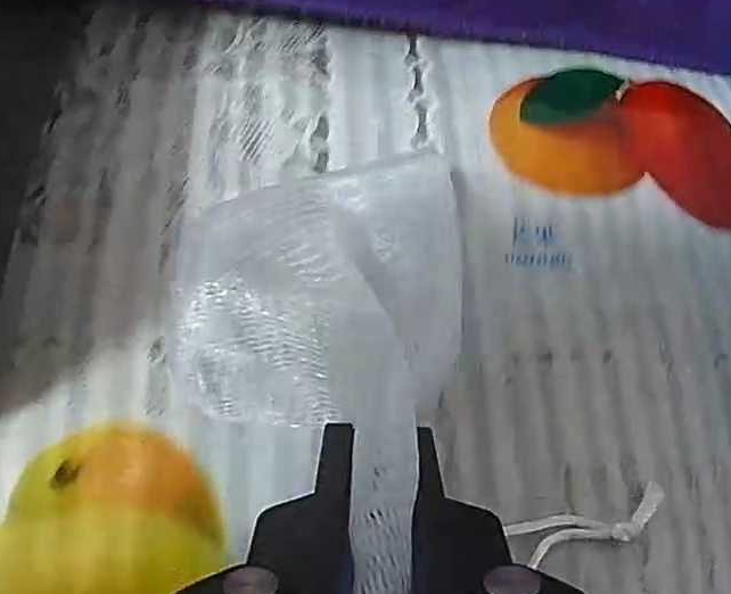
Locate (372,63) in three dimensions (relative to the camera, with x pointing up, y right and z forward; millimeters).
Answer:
(60, 2, 172)

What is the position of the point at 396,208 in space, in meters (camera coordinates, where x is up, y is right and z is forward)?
(0.019, 0.007, 0.151)

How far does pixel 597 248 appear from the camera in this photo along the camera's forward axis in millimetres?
158

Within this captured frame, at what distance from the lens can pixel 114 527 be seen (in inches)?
4.51

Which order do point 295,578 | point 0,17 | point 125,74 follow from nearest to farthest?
point 295,578 < point 0,17 < point 125,74

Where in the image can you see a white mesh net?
[321,295]

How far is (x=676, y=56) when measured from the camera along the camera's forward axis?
19.1 centimetres

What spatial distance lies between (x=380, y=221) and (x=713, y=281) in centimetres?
8.5

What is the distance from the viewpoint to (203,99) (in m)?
0.159

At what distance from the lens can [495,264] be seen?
0.495 feet

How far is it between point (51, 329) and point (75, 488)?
3.3 cm

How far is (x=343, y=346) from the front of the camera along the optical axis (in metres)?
0.136

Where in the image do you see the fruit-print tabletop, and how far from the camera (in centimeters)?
(612,344), 14.7 centimeters

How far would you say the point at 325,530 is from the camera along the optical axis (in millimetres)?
94

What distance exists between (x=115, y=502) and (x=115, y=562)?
0.011 meters

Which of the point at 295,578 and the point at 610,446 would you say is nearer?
the point at 295,578

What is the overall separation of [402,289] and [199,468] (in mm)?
54

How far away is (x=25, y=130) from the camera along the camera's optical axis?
0.130 m

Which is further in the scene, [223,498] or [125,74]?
[125,74]
